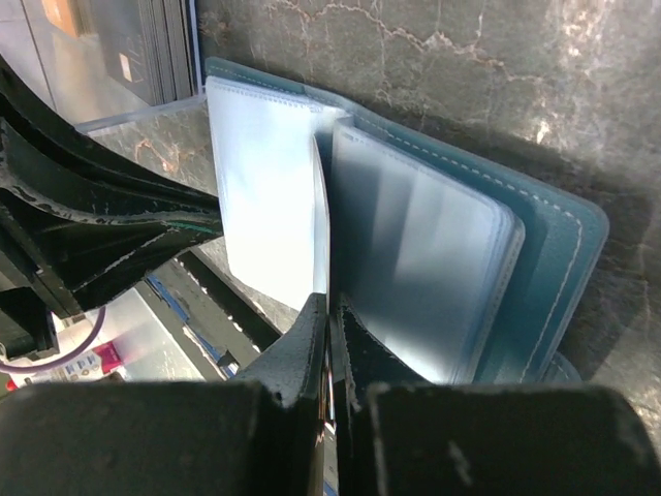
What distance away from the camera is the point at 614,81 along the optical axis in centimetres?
8.4

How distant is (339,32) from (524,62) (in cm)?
5.8

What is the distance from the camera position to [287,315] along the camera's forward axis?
0.743 feet

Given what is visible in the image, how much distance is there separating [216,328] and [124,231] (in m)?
0.150

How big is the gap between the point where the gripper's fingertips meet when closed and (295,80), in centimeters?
7.6

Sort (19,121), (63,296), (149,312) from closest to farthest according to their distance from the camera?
(19,121)
(63,296)
(149,312)

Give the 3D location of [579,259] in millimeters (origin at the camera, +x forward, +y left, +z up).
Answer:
(98, -56, -3)

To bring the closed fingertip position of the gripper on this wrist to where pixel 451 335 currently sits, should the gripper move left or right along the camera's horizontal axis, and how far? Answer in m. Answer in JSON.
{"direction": "right", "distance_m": 0.035}

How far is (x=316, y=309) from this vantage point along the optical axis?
12.3cm

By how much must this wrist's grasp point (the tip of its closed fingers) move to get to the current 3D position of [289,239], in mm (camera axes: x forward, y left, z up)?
(35, 17, 21)

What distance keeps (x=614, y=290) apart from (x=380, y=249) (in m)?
0.062

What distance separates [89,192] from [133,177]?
0.028 metres

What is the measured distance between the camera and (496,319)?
0.121 metres

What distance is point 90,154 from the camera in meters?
0.167

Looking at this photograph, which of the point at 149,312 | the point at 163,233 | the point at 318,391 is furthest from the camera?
the point at 149,312

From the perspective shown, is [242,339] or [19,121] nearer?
[19,121]

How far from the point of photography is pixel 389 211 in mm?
130

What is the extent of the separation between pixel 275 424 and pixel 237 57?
0.164m

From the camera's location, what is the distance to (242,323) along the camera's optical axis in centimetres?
28.3

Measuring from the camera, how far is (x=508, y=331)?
0.119 metres

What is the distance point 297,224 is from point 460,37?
94 mm

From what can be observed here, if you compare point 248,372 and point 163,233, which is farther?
point 163,233

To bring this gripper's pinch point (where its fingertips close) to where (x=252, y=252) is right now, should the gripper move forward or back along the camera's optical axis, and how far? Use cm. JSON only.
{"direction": "forward", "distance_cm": 5.7}

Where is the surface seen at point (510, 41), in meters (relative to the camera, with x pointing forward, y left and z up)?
(0.095, -0.039, 0.044)

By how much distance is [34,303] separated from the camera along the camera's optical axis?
17.2cm

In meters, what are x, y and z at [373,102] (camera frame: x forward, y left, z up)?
(0.131, -0.013, 0.043)

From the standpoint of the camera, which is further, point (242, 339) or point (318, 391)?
point (242, 339)
